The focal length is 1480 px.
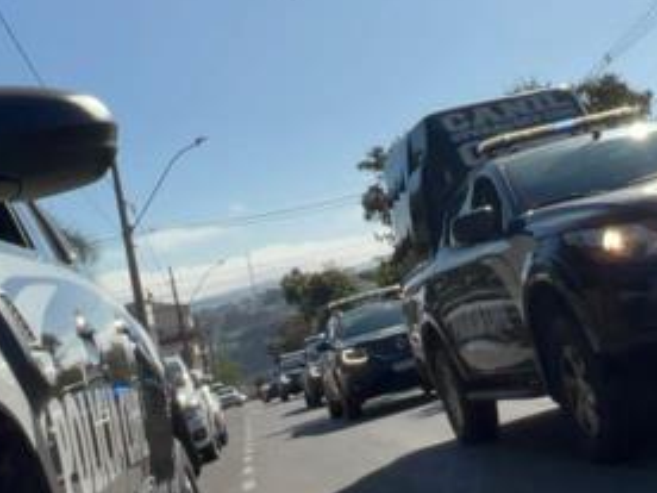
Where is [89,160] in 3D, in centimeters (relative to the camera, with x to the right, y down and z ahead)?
(-41, -15, 265)

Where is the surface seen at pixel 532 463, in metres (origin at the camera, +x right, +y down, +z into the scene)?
(1.07, 1.14, 7.75)

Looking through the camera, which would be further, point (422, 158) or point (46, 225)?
point (422, 158)

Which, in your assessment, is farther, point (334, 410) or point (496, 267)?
point (334, 410)

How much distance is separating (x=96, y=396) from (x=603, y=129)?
17.7ft

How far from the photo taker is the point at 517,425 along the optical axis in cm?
1025

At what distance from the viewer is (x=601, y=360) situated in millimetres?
6362

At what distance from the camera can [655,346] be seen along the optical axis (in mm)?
6073

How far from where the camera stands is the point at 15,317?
2.75 meters

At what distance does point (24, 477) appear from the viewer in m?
2.45

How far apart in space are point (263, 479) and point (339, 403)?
7.71 m

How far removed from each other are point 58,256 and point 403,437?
300 inches

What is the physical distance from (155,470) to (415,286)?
5731 millimetres

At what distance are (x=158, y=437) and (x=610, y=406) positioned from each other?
8.62 feet

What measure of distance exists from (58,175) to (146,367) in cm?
201

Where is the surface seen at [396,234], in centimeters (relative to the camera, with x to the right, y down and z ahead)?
(88, -15, 1909)

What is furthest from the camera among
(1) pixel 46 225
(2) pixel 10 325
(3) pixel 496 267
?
(3) pixel 496 267

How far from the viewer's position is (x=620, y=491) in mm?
6108

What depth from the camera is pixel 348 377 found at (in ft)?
58.5

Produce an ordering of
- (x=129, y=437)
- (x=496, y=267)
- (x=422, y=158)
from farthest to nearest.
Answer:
(x=422, y=158)
(x=496, y=267)
(x=129, y=437)

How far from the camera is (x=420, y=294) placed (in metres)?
9.75

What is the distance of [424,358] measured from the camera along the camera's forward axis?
10.0m
